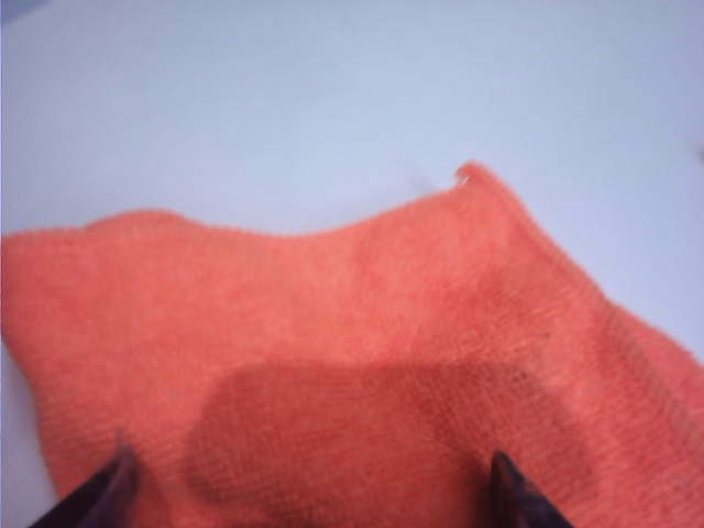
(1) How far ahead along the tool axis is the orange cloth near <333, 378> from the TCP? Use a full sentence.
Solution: The gripper's remaining advance to be level with the orange cloth near <333, 378> is 28 millimetres.
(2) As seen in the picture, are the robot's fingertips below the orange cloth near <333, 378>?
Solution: Yes.
